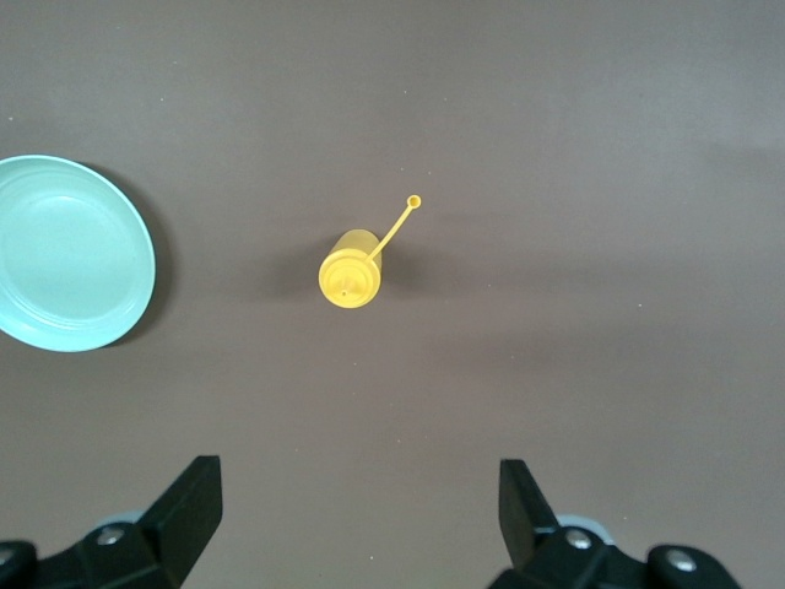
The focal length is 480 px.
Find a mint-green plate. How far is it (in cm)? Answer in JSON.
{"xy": [77, 258], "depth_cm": 49.4}
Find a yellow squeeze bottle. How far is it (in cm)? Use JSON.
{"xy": [350, 273], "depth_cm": 35.6}
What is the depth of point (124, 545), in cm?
10.3
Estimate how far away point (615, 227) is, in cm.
50.5
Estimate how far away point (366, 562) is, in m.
0.60
